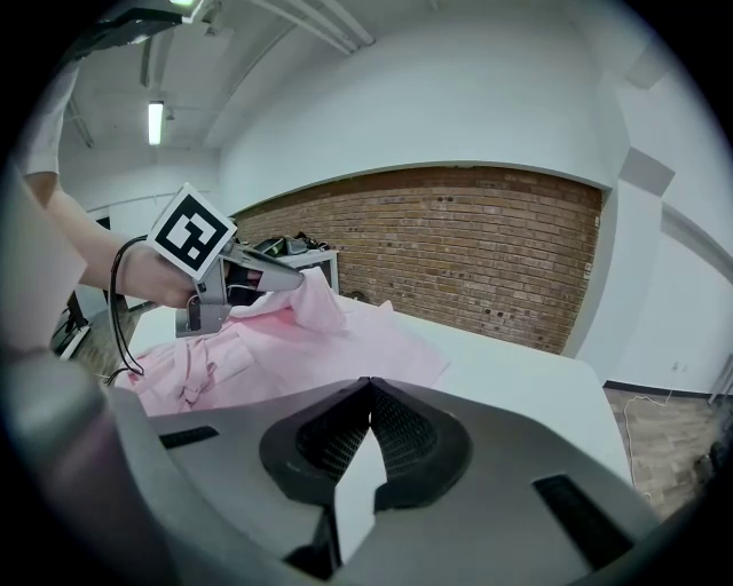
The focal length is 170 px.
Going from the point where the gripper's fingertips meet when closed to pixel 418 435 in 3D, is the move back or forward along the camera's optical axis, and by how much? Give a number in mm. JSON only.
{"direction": "back", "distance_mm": 48}

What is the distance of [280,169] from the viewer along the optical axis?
1.613m

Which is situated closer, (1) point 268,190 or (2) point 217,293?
(2) point 217,293

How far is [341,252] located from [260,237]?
175.3cm

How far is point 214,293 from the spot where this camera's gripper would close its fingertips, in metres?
0.170

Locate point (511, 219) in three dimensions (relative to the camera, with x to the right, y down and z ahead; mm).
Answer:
(905, -493, 878)

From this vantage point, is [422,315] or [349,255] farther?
[349,255]

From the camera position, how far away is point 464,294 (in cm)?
119.7

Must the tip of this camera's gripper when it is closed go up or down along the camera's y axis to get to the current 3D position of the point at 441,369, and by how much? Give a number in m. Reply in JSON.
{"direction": "down", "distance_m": 0.059}

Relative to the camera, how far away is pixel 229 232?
131 mm

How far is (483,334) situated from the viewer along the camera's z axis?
1.199m

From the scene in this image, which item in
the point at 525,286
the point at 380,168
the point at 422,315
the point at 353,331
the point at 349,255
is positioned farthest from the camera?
the point at 349,255

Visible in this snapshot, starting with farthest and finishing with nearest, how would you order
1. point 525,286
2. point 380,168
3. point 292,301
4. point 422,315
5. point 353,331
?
point 422,315 > point 380,168 > point 525,286 > point 353,331 > point 292,301

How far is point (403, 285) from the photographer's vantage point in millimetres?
1441

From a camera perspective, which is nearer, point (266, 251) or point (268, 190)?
point (266, 251)

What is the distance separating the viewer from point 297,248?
142.7 cm

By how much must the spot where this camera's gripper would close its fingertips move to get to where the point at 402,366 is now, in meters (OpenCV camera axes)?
(0.054, 0.052, 0.135)

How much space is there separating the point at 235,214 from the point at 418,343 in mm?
3928

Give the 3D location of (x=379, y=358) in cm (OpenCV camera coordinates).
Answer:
(1.4, 9.8, 25.9)

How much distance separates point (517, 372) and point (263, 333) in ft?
1.539

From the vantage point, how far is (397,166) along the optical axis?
1055mm

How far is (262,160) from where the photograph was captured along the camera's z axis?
1.723 meters

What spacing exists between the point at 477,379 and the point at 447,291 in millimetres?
1135

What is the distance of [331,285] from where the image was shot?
179.5cm

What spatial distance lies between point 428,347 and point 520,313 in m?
1.211

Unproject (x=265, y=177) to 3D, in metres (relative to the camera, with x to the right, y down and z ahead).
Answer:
(-1.381, -1.541, 1.794)

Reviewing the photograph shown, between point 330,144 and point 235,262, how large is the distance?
5.530 feet
